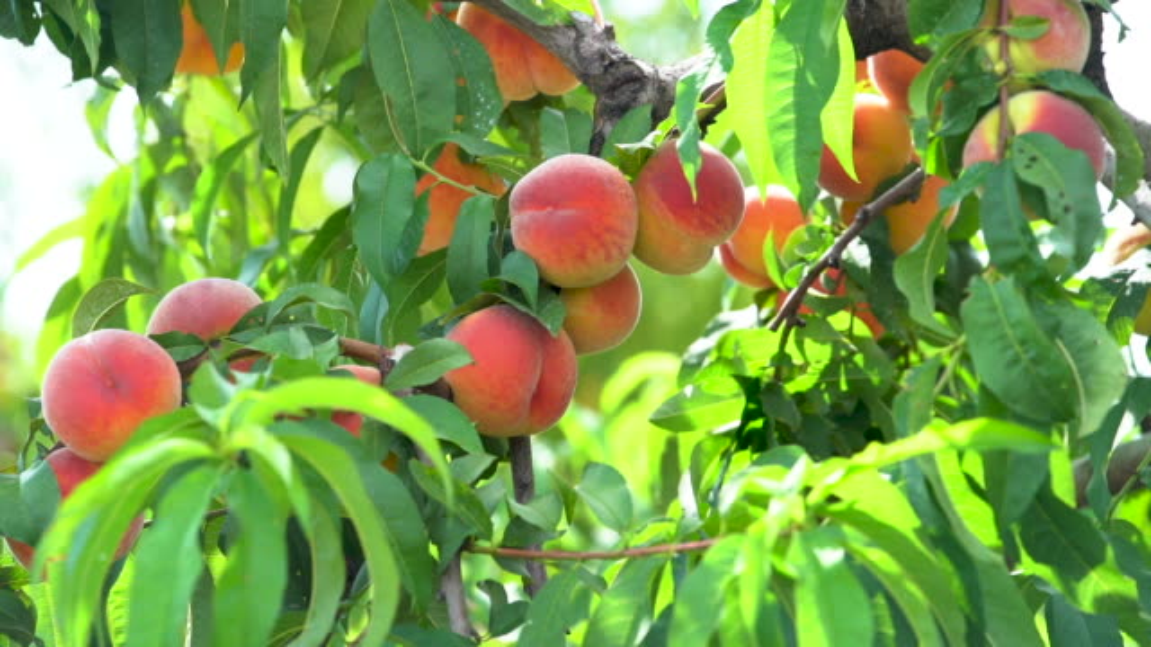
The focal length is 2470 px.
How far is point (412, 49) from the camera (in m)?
1.66
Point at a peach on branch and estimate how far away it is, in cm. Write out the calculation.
Pixel: (1038, 121)
Endpoints: (972, 130), (1097, 126)
Apparent size = √((1097 - 972)² + (130 - 126)²) = 125 px
Real size ≈ 6.9 cm
Depth = focal length × real size / apparent size = 2470 × 6.9 / 125 = 136.3 cm
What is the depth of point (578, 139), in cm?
165.2
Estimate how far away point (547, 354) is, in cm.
152.0
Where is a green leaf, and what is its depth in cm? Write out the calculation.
Pixel: (1017, 353)
Endpoints: (973, 283), (1061, 421)
Apparent size = √((1061 - 973)² + (421 - 283)²) = 164 px
Real size ≈ 8.3 cm
Depth = focal length × real size / apparent size = 2470 × 8.3 / 164 = 125.0 cm
